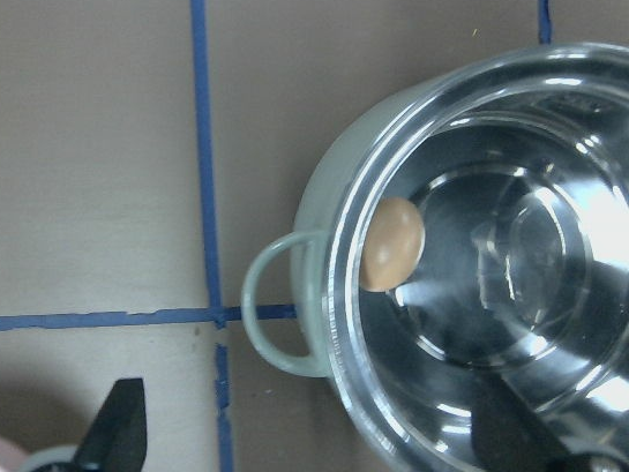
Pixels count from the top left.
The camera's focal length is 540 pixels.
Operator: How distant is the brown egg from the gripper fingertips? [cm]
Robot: 15.9 cm.
